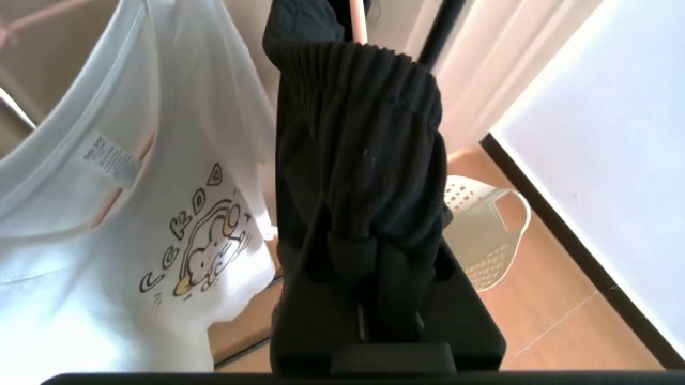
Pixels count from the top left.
Operator: The point at (219, 61) to the point at (625, 123), how far (cm)?
Robot: Best guess: 130.5 centimetres.
Operator: So how far is the point at (468, 36) from the point at (522, 251) (cm)?
Robot: Roughly 102.7 centimetres in a straight line.
Operator: Distance of the point at (625, 123) from the lens (cm)?
Robot: Looks like 112.9 centimetres.
Operator: Using depth, how far is the point at (461, 132) from the point at (622, 338) (cm)?
Robot: Somewhere around 101.3 centimetres.
Operator: I need to know if the point at (468, 36) is closer than 40 centimetres to the camera. True or false?
Robot: false
